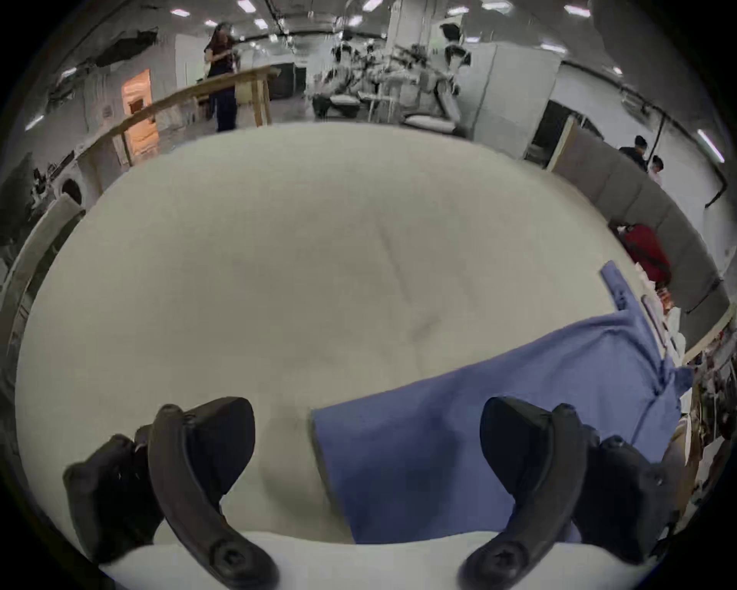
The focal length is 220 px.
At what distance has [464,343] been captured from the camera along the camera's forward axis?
0.141 m

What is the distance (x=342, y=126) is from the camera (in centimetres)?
52.3

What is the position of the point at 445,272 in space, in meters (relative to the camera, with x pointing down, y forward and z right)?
(-0.020, 0.180, 0.066)

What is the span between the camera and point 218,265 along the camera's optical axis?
15.8 cm

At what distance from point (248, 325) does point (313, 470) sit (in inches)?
3.86

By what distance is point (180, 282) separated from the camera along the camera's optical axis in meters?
0.144

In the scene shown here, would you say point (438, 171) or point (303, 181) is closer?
point (303, 181)

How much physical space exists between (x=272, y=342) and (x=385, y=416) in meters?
0.081

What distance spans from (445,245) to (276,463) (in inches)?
8.70

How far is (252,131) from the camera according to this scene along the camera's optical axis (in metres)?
0.476

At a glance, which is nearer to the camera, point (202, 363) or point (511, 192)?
point (202, 363)

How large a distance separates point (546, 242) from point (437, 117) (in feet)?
7.815

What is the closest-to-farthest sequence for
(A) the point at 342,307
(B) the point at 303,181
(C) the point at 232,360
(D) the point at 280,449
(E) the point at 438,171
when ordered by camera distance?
(D) the point at 280,449
(C) the point at 232,360
(A) the point at 342,307
(B) the point at 303,181
(E) the point at 438,171

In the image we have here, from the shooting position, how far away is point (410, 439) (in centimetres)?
10.1

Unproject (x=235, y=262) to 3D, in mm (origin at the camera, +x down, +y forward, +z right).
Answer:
(-29, 163, -114)

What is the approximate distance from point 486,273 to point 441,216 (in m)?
0.091

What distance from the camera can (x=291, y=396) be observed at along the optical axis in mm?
108

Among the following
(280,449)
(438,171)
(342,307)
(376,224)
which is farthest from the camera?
(438,171)

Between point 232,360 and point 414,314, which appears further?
point 414,314

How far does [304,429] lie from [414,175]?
1.157 feet

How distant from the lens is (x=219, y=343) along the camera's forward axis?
12.0cm

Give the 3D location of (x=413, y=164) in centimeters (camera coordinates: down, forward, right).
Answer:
(-23.6, 34.3, 8.1)

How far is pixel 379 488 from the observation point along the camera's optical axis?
0.273 ft
